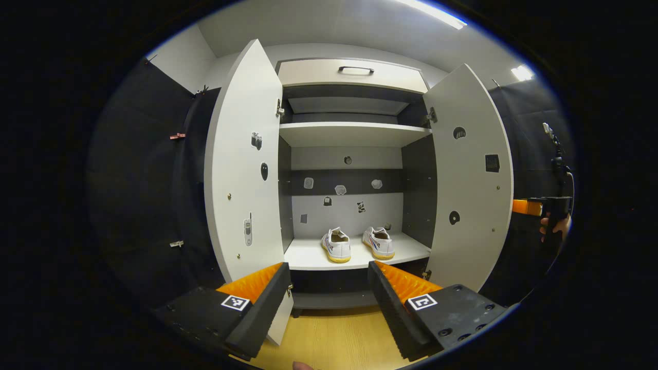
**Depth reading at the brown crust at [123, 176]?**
not in the image

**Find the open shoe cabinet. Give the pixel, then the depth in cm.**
[354, 134], 52 centimeters

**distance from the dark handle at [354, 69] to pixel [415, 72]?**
24 centimeters

